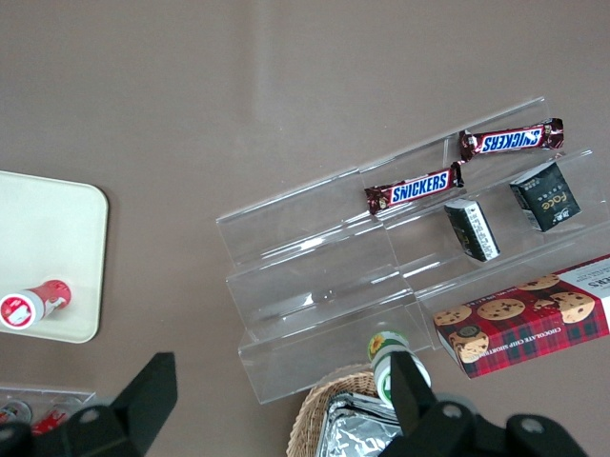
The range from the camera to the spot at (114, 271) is 59.5 cm.
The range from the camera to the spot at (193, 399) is 62.3 cm.
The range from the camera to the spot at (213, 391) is 62.0 cm.
